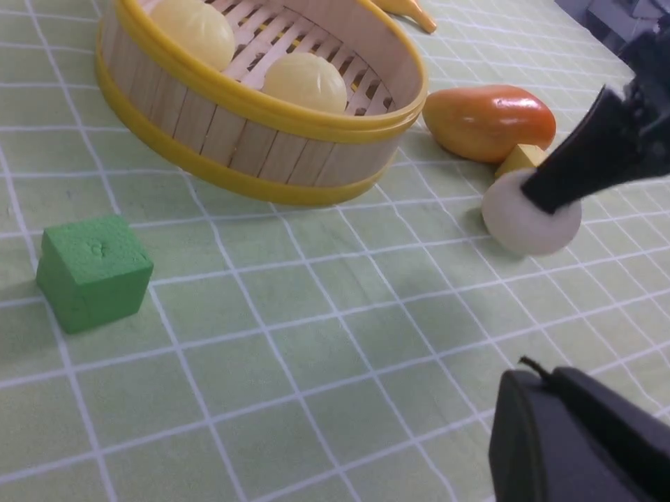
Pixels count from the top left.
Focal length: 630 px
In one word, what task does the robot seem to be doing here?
Grasping
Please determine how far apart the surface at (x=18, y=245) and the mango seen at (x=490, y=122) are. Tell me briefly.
Just about 0.367m.
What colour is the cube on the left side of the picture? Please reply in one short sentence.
The cube is green.
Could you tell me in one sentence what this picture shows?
Dark gripper fingers reach over a pale green surface with a grid of light lines, where a pale round object touches one fingertip near a round basket holding similar objects, a green cube and an orange-red fruit-like item.
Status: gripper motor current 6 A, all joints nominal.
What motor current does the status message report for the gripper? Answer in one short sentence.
The gripper motor current is 6 A.
